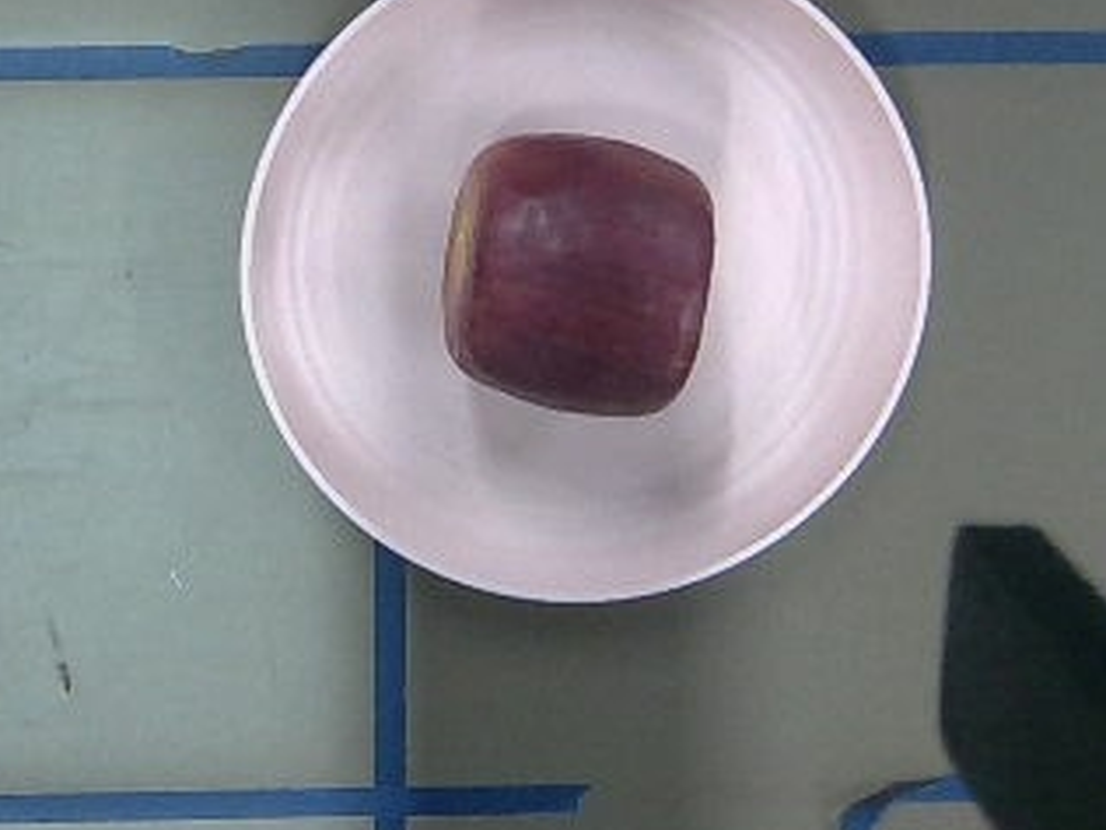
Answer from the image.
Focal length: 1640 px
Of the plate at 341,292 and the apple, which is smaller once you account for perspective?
The apple.
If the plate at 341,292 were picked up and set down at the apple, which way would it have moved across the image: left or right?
Right.
